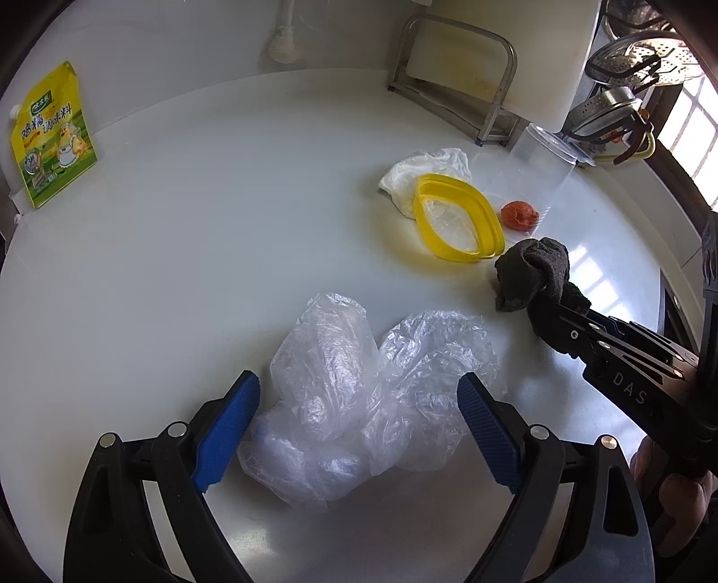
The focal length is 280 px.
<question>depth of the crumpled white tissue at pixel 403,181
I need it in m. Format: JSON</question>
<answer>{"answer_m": 0.196}</answer>
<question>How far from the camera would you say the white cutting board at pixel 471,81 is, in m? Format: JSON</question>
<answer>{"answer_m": 0.265}</answer>
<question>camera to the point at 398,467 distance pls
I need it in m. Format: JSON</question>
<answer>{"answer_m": 0.112}</answer>
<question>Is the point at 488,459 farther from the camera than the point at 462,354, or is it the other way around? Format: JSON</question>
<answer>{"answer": "point at 462,354"}</answer>
